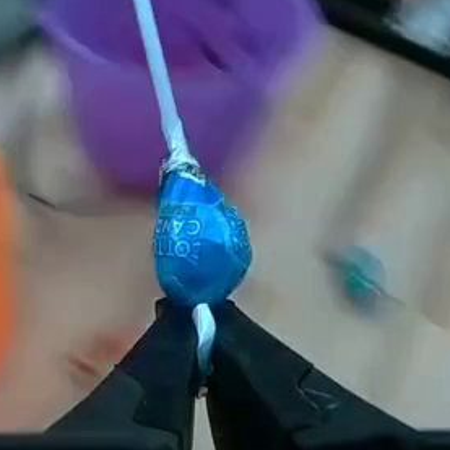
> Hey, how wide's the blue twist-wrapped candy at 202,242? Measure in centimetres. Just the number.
1.8
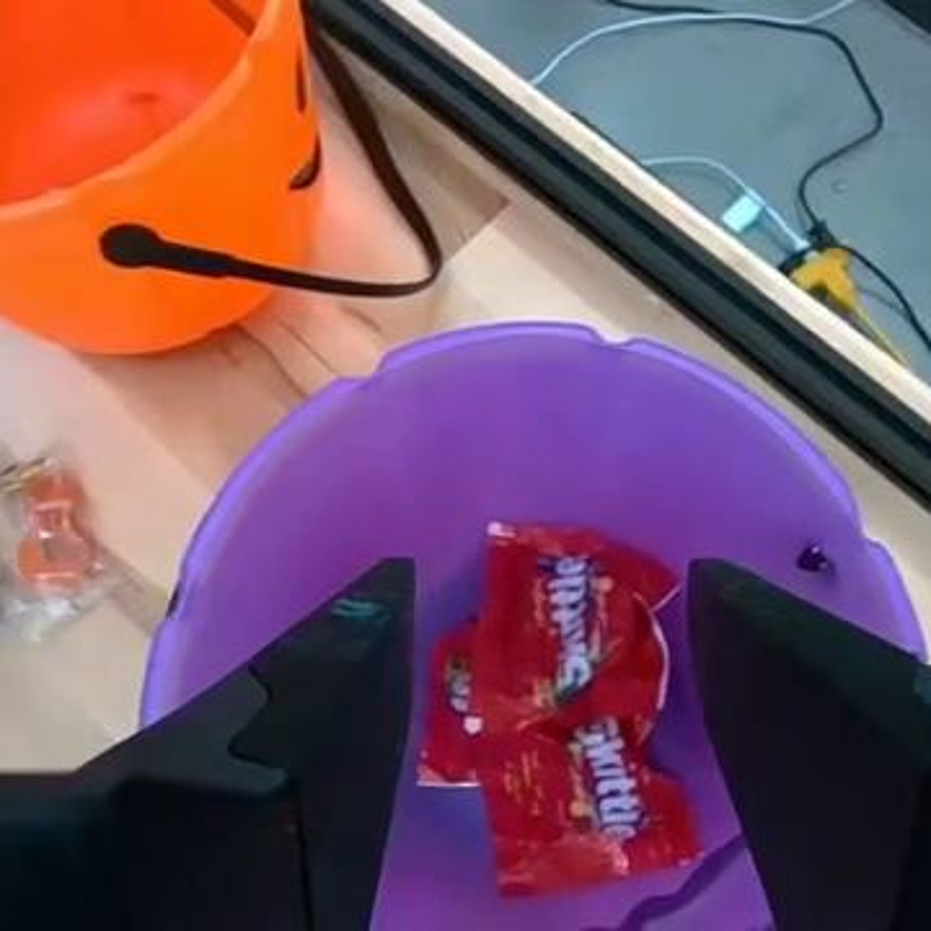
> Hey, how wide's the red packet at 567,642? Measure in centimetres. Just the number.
6.1
